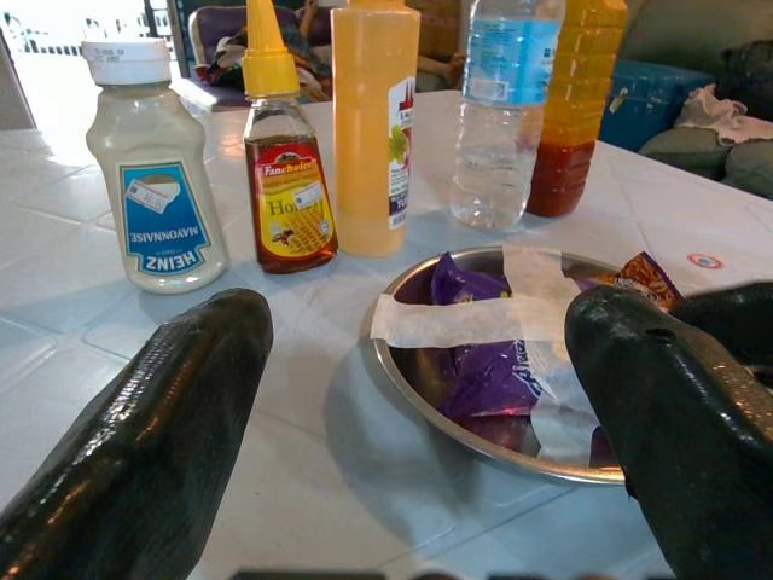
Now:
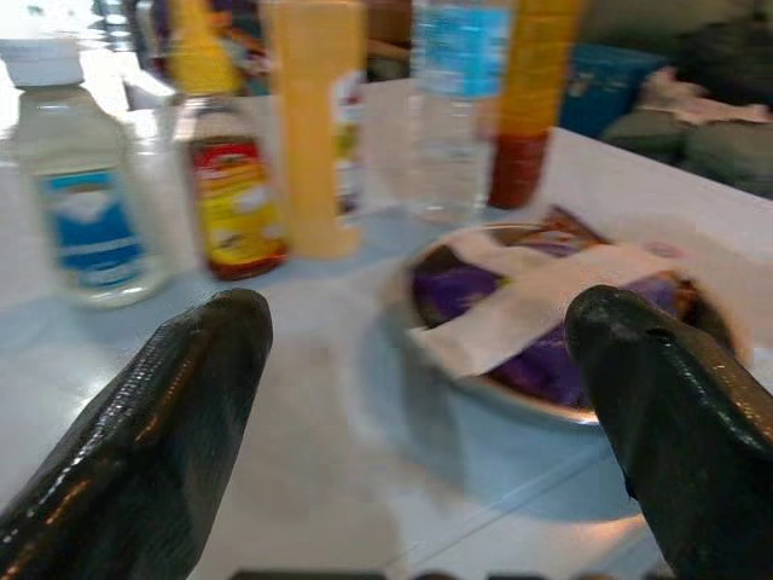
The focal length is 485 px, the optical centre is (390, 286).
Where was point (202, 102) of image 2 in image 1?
[267, 103]
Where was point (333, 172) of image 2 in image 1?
[388, 173]
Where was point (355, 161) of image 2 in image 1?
[406, 164]
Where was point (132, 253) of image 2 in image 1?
[194, 242]
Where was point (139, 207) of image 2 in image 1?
[203, 199]
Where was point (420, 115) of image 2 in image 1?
[468, 122]
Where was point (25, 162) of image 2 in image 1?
[102, 153]
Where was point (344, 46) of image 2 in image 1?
[402, 54]
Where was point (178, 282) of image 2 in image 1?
[232, 272]
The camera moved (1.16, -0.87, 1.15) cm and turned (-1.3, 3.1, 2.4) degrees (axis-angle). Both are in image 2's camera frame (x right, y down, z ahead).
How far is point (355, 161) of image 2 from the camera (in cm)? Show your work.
Match in image 1: (406, 164)
Lens distortion: small
With the camera's turn undone = (406, 164) rotated by (1.3, -3.1, -2.4) degrees = (374, 152)
Disparity in x = 374 − 355 = 19 px
Pixels from centre = 374 − 390 = -16 px
Depth = (focal length × move right − pixels from centre × move ahead) / disparity = (485 × 1.16 − (-16) × 1.15) / 19 = (562.6 − (-18.4)) / 19 = 581 / 19 = 30.6 cm
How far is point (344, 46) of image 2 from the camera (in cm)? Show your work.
Match in image 1: (402, 54)
Lens distortion: small
With the camera's turn undone = (402, 54) rotated by (1.3, -3.1, -2.4) degrees = (366, 40)
Disparity in x = 366 − 344 = 22 px
Pixels from centre = 366 − 390 = -24 px
Depth = (focal length × move right − pixels from centre × move ahead) / disparity = (485 × 1.16 − (-24) × 1.15) / 22 = (562.6 − (-27.6)) / 22 = 590.2 / 22 = 26.8 cm
